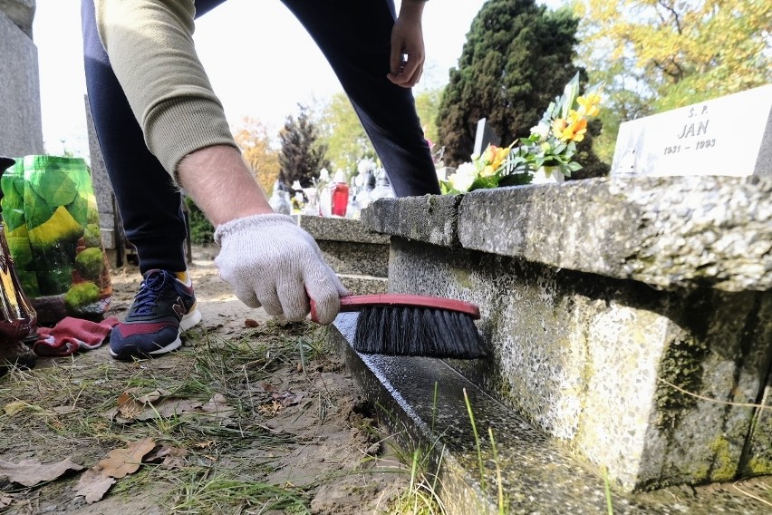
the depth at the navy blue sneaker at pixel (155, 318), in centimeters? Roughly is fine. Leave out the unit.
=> 93
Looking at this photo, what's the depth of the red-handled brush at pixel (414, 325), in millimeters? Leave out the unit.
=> 605
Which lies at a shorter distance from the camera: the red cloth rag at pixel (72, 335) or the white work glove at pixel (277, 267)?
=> white work glove
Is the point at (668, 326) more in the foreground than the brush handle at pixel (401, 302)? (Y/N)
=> Y
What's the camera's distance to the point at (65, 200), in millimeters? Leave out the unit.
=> 1167
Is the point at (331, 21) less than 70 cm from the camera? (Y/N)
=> N
